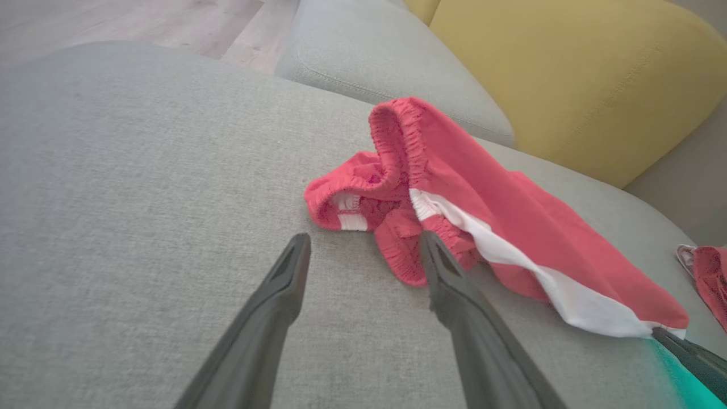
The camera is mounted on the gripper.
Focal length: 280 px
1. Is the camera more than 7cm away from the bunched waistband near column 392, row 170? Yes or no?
Yes.
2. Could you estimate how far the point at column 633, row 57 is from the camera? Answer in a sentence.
Along the camera's viewing axis, the point at column 633, row 57 is 49.8cm out.
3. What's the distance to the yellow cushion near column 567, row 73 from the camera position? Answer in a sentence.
The yellow cushion near column 567, row 73 sits 60.6cm from the camera.
